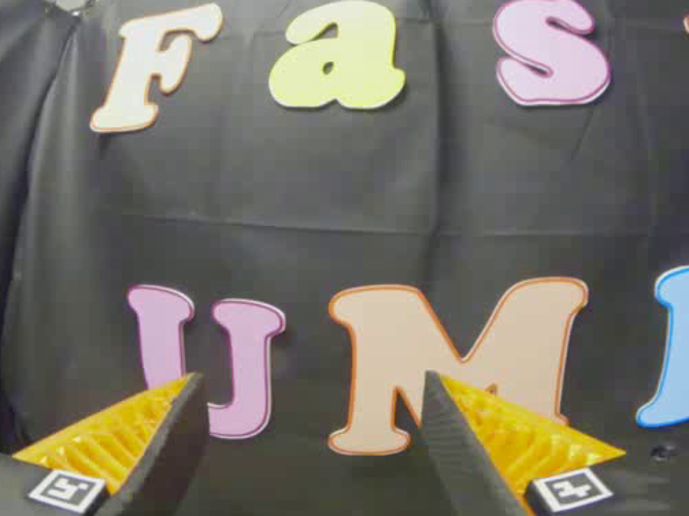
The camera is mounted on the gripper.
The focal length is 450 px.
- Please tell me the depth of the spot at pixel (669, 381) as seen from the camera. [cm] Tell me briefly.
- Close to 51.4 cm.
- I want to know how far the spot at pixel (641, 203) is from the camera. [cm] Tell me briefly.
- The spot at pixel (641, 203) sits about 54.0 cm away.
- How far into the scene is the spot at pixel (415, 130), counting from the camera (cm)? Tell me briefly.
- 61.7 cm or so.
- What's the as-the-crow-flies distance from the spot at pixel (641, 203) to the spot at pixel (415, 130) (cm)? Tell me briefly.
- Estimated: 35.8 cm.
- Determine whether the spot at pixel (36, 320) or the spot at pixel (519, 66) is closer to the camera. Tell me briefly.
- Pretty sure it's the spot at pixel (519, 66).
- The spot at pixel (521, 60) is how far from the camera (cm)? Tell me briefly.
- Roughly 59.7 cm.
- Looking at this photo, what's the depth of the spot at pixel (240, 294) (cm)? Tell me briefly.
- I'd estimate 64.7 cm.
